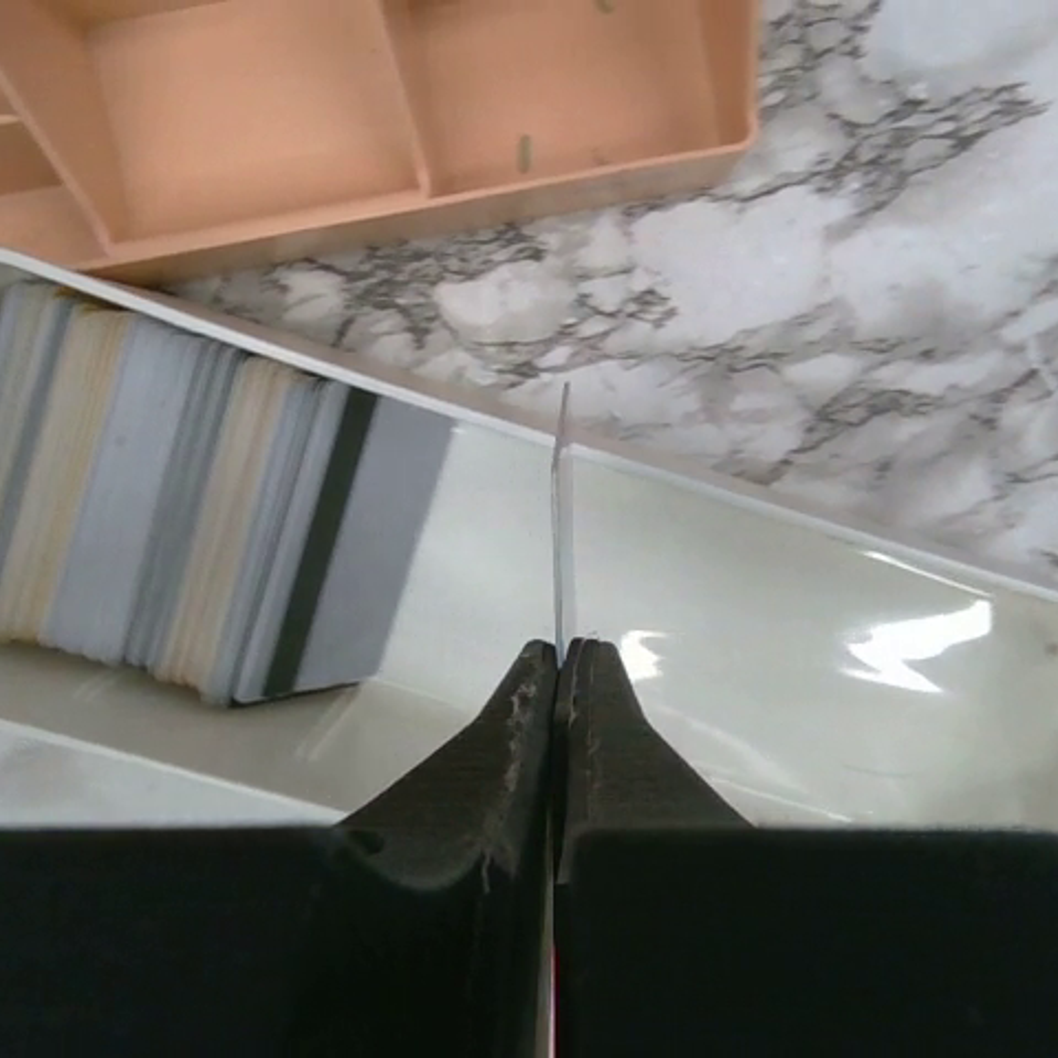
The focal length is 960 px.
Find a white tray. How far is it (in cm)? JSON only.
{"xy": [884, 688], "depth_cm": 30.0}
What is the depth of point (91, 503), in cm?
23.0
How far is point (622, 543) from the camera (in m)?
0.288
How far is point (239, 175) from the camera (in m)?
0.246
